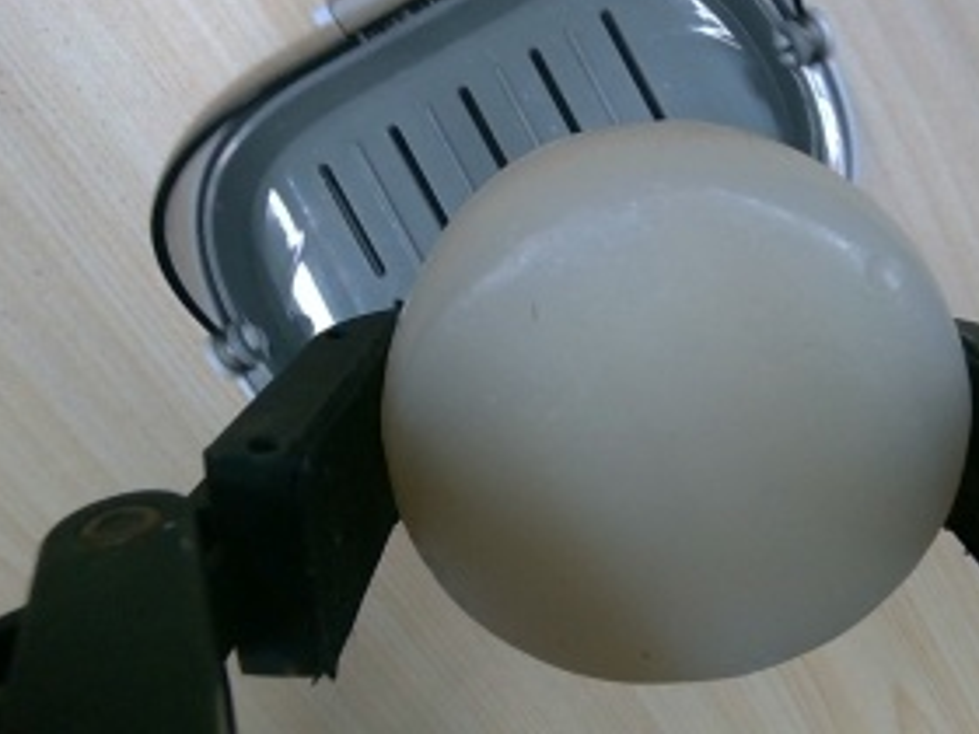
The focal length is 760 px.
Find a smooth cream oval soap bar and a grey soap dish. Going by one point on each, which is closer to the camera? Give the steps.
Smooth cream oval soap bar: pixel (676, 403), depth ≈ 7.6 cm
Grey soap dish: pixel (379, 193), depth ≈ 18.4 cm
Comparison: 7.6 < 18.4
Closer to the camera: smooth cream oval soap bar
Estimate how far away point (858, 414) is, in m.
0.08
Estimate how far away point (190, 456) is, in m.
0.20
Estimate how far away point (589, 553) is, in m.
0.08
